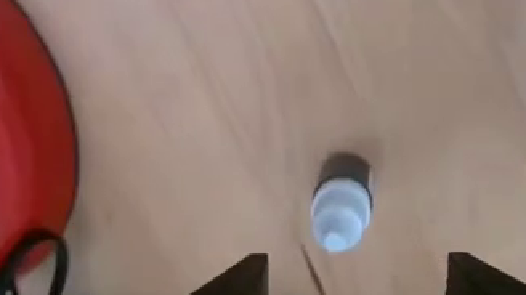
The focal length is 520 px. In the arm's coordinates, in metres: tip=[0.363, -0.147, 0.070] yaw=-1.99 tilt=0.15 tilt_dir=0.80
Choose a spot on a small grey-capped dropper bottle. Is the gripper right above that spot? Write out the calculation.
Small grey-capped dropper bottle: at (343, 199)
Spot straight below the gripper: (371, 209)
Offset right in the picture ≈ -0.007 m
Offset up in the picture ≈ 0.003 m
Picture right, in the arm's axes = (cos(yaw), sin(yaw)) = (cos(-1.99), sin(-1.99)) = (-0.407, -0.913)
Picture up, in the arm's axes = (-sin(yaw), cos(yaw)) = (0.913, -0.407)
Move = offset right · picture right + offset up · picture up = -0.007 · (-0.407, -0.913) + 0.003 · (0.913, -0.407) = (0.006, 0.005) m
Target = tip + move = (0.363, -0.147) + (0.006, 0.005) = (0.369, -0.142) m
Length of the move = √(0.006² + 0.005²) = 0.008 m
Lined up (within 0.02 m)? 0.008 < 0.02, so yes
